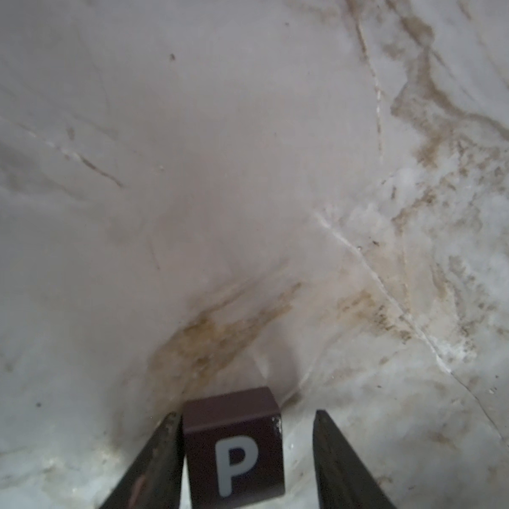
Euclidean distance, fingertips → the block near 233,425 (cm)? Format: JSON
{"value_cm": 1.7}
